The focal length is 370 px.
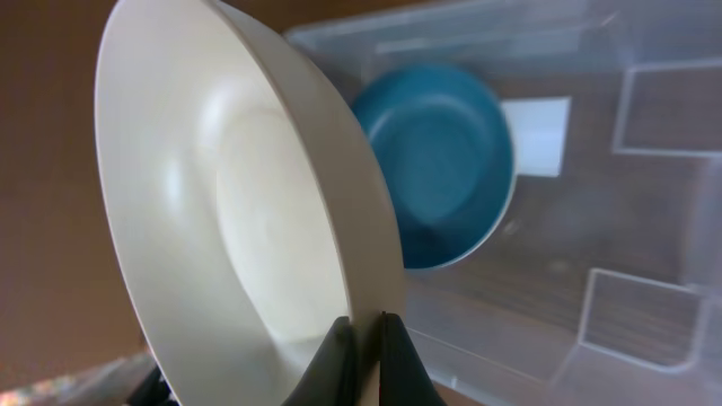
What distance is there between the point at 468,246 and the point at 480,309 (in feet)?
0.285

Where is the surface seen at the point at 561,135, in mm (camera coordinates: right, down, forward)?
(190, -61, 339)

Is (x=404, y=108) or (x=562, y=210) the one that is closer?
(x=562, y=210)

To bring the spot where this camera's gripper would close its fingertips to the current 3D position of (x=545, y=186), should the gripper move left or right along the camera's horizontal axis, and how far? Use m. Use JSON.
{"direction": "right", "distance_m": 0.179}

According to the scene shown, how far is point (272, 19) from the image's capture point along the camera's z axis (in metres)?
0.592

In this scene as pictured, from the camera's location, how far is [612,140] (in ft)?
1.035

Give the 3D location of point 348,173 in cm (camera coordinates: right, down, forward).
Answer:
(-0.3, -0.8, 9.9)

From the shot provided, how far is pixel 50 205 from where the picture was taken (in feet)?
2.020

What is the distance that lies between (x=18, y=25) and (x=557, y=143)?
71.9 centimetres

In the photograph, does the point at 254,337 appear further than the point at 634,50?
No

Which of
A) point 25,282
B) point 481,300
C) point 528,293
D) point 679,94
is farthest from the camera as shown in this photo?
point 25,282

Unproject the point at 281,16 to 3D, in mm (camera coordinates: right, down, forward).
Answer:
(-121, -294, 579)

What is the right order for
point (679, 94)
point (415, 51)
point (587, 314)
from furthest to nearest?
point (415, 51) > point (587, 314) > point (679, 94)

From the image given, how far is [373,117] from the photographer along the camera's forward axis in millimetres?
417

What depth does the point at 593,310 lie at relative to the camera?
32.3cm

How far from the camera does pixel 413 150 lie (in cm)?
41.1

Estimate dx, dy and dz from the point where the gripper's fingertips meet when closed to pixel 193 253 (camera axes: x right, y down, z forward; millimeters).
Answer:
(-100, -3, 128)

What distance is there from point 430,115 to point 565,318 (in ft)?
0.781

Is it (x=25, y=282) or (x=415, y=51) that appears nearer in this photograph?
(x=415, y=51)

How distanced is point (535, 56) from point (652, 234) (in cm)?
18.9

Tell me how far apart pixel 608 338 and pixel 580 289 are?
46mm

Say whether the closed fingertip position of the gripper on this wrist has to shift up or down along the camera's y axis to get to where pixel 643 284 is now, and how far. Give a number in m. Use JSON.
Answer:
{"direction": "down", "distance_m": 0.035}

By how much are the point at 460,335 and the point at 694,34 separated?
33.5 cm

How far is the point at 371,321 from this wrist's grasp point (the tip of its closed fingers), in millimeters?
6

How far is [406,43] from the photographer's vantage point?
0.434 meters

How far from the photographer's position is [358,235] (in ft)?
0.315

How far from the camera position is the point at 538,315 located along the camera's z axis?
1.152 feet
